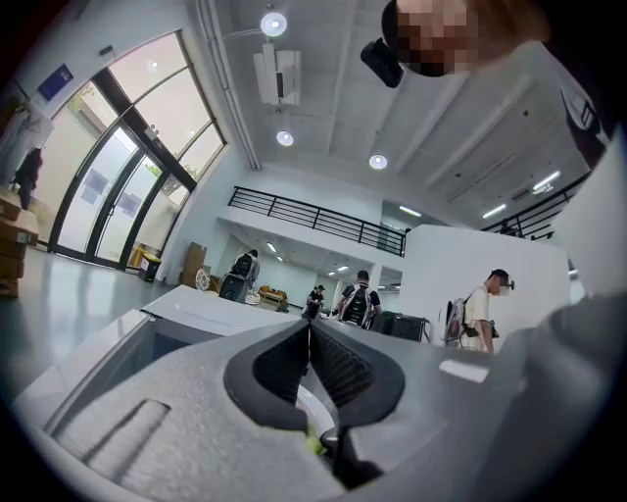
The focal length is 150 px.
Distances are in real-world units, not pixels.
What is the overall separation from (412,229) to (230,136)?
20.776 feet

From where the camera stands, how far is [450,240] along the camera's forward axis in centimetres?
271.6

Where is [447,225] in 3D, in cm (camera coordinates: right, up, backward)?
(517.0, 95.6, -447.7)

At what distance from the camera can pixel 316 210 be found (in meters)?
4.489

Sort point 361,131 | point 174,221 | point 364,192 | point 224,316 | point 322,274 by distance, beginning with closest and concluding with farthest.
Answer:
point 224,316 → point 174,221 → point 361,131 → point 364,192 → point 322,274

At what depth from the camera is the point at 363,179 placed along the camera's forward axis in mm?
4740

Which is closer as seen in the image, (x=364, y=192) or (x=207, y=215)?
(x=207, y=215)

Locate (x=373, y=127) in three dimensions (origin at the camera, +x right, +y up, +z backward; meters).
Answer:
(1.776, 3.520, -3.375)

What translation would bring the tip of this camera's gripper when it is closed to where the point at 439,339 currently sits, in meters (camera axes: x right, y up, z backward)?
(2.504, -1.722, -2.009)

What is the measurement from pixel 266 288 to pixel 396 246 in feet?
16.216

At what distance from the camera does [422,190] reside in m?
4.764

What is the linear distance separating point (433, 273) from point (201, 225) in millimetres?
6261

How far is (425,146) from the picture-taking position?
335.9 centimetres

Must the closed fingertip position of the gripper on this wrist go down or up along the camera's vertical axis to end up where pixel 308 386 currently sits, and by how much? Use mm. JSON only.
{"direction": "down", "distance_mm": 258}

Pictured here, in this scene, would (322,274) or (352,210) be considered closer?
(352,210)

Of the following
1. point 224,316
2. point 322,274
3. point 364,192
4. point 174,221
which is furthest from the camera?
point 322,274

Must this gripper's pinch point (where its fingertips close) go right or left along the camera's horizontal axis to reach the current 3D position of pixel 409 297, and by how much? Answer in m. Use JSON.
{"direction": "right", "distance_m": 2.594}

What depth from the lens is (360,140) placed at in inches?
154.35

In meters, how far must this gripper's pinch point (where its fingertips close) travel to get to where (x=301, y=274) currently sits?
5.860

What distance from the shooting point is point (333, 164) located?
4.854m

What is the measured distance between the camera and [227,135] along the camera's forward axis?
342.9 cm

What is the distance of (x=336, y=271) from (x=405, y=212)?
345.2 cm

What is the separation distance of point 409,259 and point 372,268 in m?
1.167

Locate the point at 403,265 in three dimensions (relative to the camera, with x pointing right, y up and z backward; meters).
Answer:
(2.831, -0.476, -4.175)

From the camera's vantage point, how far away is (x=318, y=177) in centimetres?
476.1

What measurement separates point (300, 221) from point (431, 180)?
501.7 centimetres
